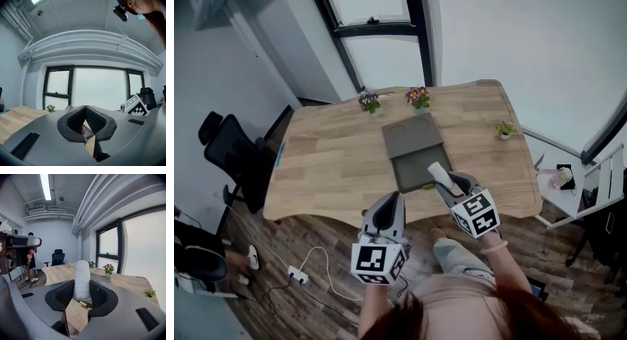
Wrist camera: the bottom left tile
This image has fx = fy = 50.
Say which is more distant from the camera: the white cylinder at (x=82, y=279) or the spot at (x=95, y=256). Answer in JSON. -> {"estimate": "spot at (x=95, y=256)"}
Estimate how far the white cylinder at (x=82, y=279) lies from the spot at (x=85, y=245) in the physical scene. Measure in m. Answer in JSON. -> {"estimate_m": 2.12}
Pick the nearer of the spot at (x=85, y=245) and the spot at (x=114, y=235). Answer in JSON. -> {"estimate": "spot at (x=114, y=235)"}
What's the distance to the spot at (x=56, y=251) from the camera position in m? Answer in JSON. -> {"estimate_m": 1.88}
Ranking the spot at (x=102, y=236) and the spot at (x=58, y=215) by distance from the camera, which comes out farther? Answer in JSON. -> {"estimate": "spot at (x=58, y=215)"}
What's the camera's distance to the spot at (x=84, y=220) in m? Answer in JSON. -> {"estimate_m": 1.31}
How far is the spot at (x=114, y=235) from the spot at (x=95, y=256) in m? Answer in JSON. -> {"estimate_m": 0.97}
